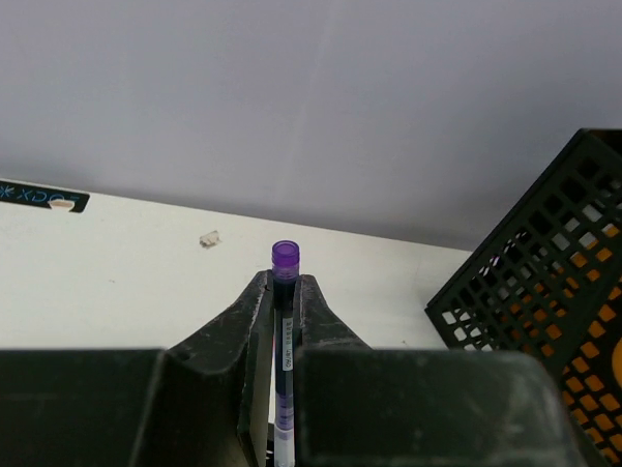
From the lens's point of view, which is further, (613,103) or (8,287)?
(613,103)

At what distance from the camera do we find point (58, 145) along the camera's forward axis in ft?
1.495

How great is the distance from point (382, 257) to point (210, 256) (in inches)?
9.22

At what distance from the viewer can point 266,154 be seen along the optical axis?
495mm

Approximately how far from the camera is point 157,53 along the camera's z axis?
1.285ft

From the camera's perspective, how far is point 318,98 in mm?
444

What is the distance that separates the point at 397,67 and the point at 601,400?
402 mm

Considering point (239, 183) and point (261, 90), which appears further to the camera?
point (239, 183)

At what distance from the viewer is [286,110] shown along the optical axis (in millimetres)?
451

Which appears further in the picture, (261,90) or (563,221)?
(261,90)

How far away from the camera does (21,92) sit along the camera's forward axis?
406 millimetres

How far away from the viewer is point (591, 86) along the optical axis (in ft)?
1.487

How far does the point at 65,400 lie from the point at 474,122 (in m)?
0.518

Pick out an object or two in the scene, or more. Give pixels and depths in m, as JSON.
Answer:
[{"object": "pen", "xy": [285, 260], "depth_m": 0.137}]

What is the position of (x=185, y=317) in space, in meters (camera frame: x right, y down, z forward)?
(-0.132, 0.088, 0.424)

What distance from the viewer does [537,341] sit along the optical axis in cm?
38.7

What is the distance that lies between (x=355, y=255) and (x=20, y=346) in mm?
387

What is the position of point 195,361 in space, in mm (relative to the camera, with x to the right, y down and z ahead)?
(-21, 23, 71)
